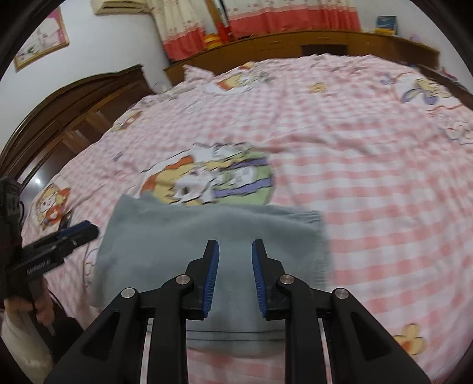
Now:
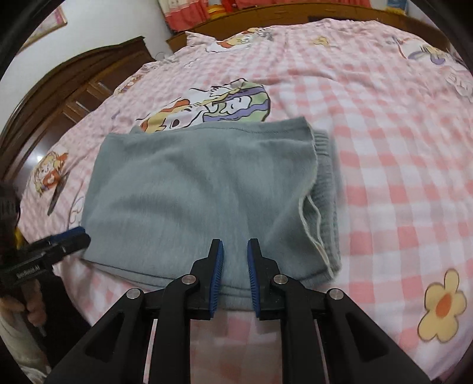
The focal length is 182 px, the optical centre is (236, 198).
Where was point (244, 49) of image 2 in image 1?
[243, 95]
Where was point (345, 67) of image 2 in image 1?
[342, 127]
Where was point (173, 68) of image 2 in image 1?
[173, 108]
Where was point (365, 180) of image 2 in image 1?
[349, 263]
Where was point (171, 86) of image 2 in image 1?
[174, 134]
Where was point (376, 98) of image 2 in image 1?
[369, 168]
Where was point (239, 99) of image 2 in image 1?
[244, 170]
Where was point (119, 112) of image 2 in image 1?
[122, 155]
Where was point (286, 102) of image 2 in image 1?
[288, 178]
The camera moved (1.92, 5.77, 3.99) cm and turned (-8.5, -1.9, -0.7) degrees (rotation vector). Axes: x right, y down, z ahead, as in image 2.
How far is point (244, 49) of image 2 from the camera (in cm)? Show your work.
Match in image 1: (243, 95)
Lens distortion: too large to triangulate
Estimated depth ≈ 42.0 cm
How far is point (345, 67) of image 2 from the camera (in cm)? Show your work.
Match in image 1: (342, 127)
Lens distortion: too large to triangulate
Estimated depth ≈ 21.1 cm
